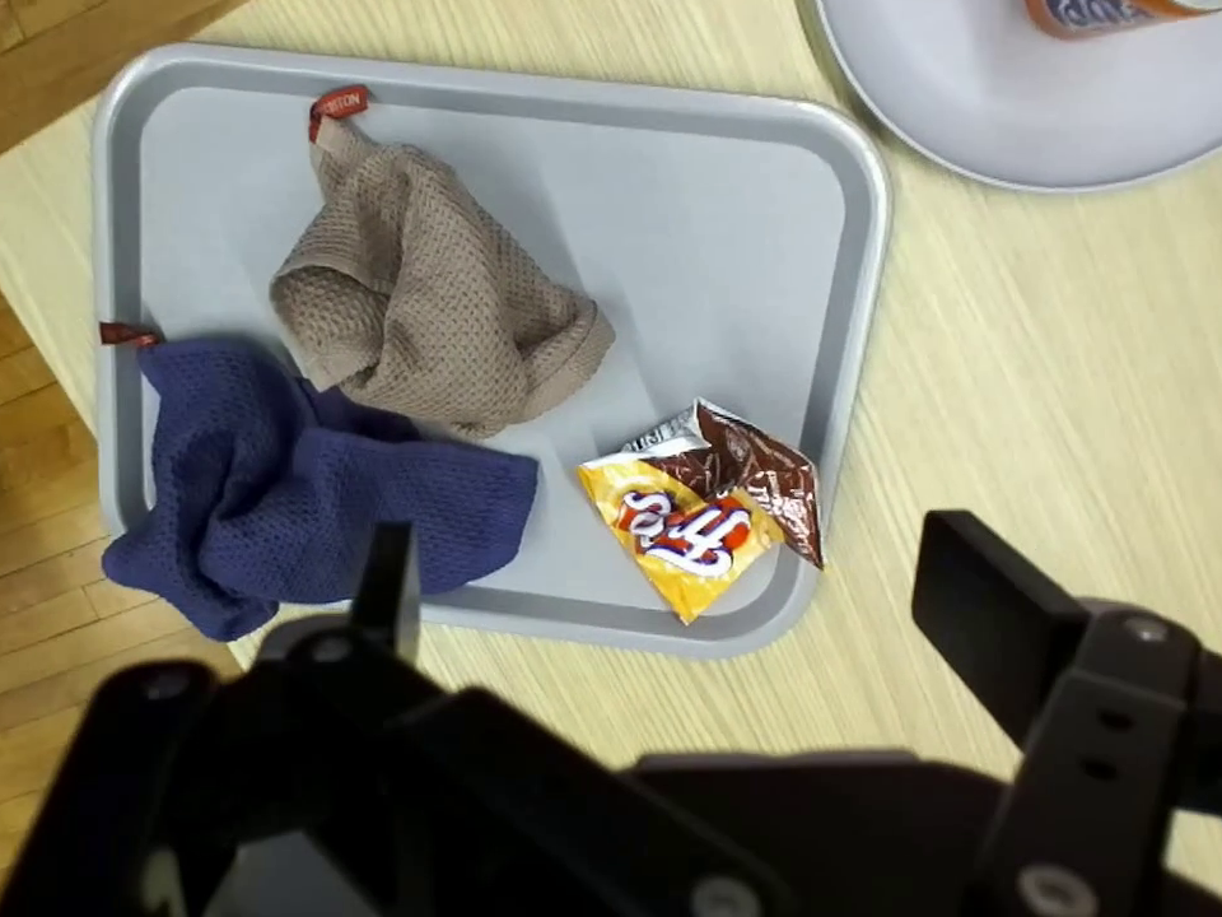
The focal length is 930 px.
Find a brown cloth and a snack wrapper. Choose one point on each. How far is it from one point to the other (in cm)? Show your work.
Brown cloth: pixel (430, 322), depth ≈ 43.5 cm
Snack wrapper: pixel (703, 494), depth ≈ 48.9 cm
Offset in the image plane ≈ 16.3 cm
Depth offset = 48.9 - 43.5 = 5.4 cm
Total distance = sqrt(offset in the image plane^2 + depth offset^2) = sqrt(16.3^2 + 5.4^2) = 17.2 cm
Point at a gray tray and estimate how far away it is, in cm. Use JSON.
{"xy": [691, 201], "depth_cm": 48.3}
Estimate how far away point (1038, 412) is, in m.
0.50
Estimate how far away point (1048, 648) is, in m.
0.12
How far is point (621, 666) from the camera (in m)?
0.56
